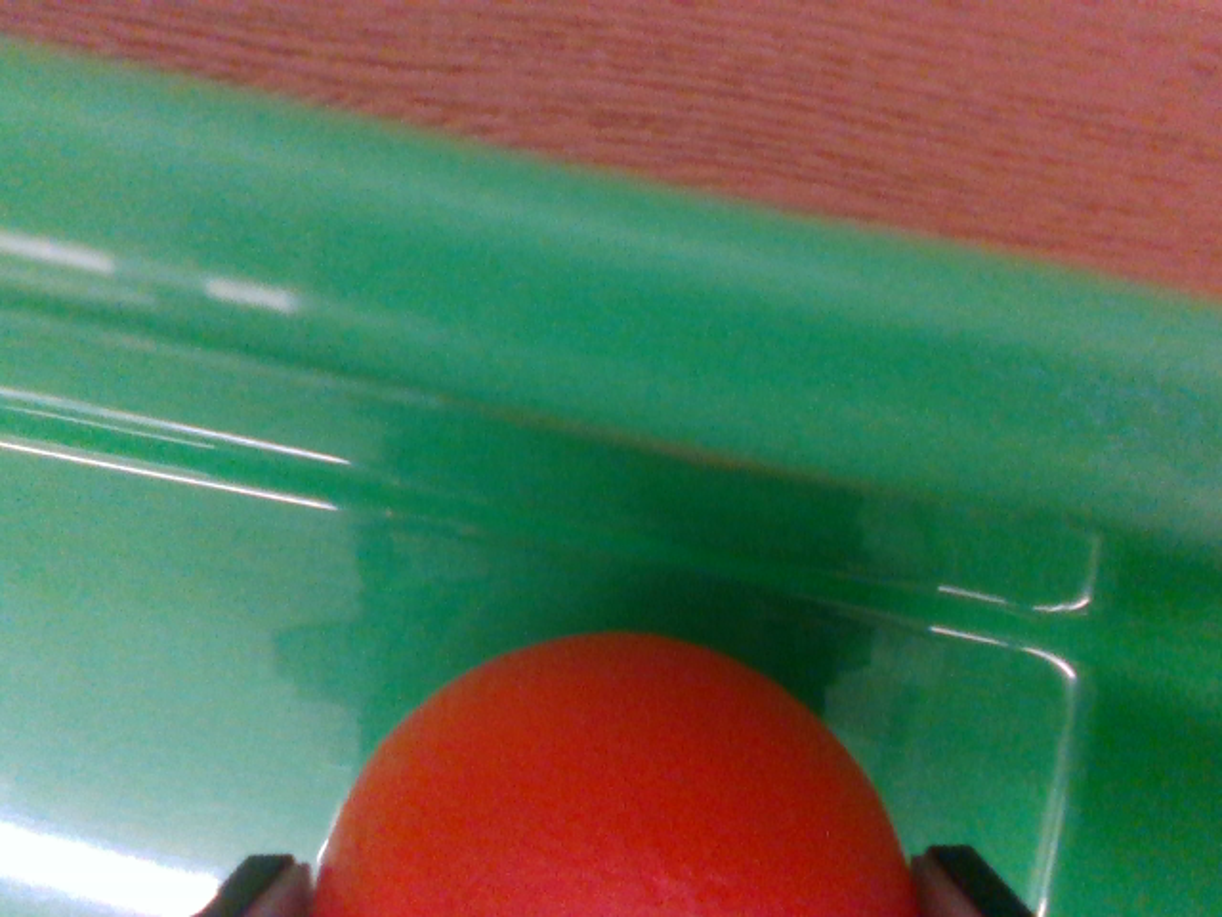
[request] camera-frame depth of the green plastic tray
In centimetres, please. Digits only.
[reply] 17.4
